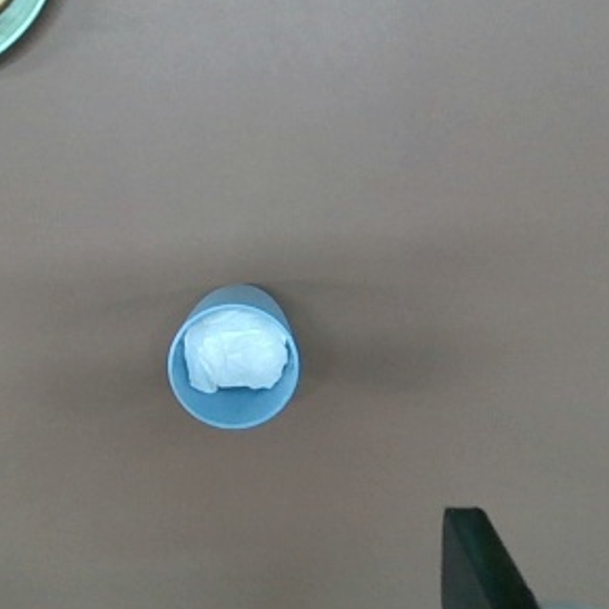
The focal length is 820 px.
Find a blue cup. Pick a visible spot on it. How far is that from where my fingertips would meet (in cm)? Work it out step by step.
Where the fingertips would meet: pixel (205, 526), depth ≈ 16.4 cm
Blue cup: pixel (229, 408), depth ≈ 52.0 cm
Forward = object depth - fingertip depth = 52.0 - 16.4 = 35.6 cm
Right of the fingertips ≈ -0.7 cm
Down from the fingertips ≈ 5.9 cm
Total distance = sqrt(forward^2 + right^2 + down^2) = sqrt(35.6^2 + (-0.7)^2 + 5.9^2) = 36.1 cm
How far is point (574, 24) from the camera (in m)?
0.555
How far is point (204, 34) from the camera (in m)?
0.559
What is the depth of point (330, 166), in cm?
57.3
